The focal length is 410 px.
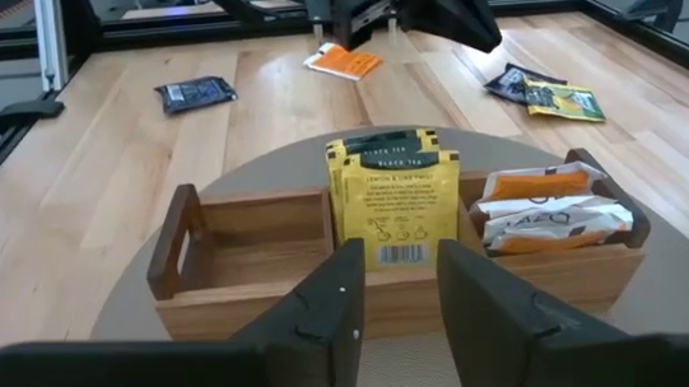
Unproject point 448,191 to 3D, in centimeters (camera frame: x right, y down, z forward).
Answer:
(5.9, -0.1, 23.0)

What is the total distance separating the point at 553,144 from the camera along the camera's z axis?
36.1cm

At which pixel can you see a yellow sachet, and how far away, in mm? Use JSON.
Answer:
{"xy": [392, 199], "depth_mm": 231}

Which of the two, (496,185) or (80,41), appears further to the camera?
(80,41)

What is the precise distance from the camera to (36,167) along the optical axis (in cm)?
37.4

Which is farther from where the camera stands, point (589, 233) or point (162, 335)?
point (162, 335)

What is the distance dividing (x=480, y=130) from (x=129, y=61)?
1.482 feet

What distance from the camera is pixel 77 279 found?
0.28 metres

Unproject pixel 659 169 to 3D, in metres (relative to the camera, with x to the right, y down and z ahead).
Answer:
(0.261, -0.019, 0.326)

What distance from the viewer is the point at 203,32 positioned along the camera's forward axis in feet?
1.89

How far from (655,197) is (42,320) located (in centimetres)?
42.6

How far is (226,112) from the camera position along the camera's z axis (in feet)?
1.41

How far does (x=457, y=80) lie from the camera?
0.46 m

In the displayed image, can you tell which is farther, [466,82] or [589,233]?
[466,82]

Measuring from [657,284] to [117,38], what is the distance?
2.141 feet

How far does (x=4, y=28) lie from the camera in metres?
0.60

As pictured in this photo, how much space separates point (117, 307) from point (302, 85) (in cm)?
29.8

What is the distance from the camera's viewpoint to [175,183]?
346 millimetres
